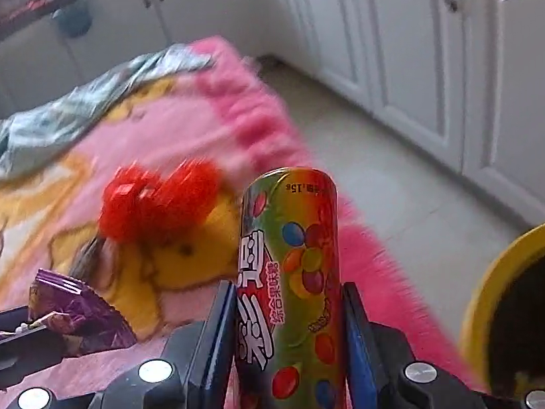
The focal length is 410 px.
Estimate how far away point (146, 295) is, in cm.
29.5
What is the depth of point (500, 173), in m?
0.824
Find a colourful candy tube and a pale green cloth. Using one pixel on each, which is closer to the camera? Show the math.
Colourful candy tube: at (288, 323), depth ≈ 10.0 cm
Pale green cloth: at (26, 144), depth ≈ 52.3 cm
Comparison: 10.0 < 52.3
Closer: colourful candy tube
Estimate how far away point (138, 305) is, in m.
0.290
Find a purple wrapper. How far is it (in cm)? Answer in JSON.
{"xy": [79, 309], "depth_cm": 15.4}
